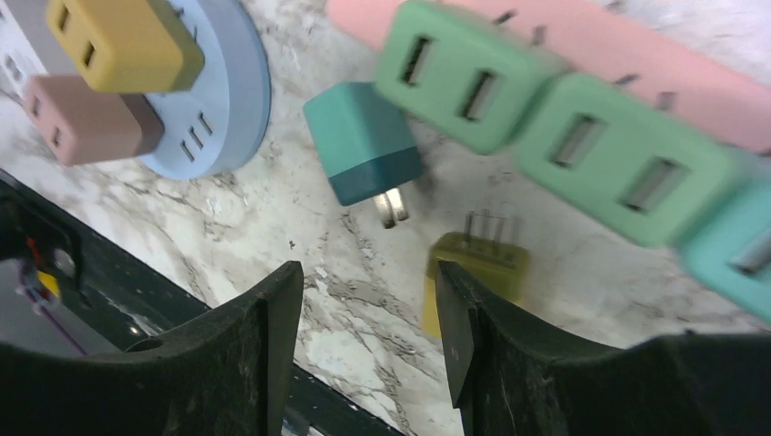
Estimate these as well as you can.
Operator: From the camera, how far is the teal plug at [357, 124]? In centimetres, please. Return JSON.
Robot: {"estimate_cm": 15.1}
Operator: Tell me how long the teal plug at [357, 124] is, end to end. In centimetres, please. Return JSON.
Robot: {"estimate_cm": 6.2}
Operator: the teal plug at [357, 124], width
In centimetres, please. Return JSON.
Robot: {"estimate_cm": 4.1}
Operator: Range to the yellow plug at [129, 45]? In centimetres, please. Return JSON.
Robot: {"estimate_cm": 15.9}
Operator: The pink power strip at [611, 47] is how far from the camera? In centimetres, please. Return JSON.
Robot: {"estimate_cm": 11.5}
